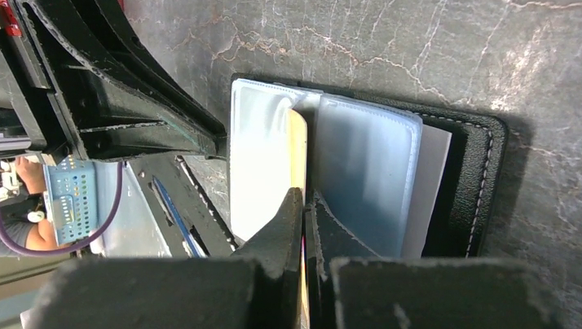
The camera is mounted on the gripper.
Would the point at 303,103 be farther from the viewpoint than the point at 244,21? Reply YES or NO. NO
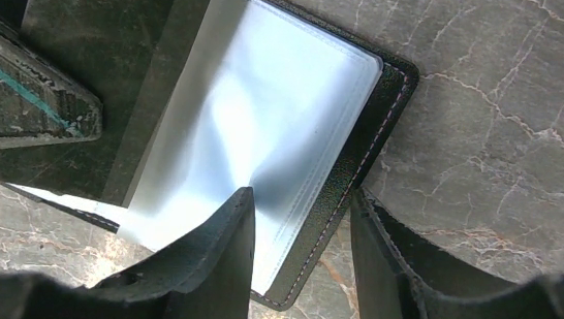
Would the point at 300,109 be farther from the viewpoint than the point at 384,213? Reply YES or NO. YES
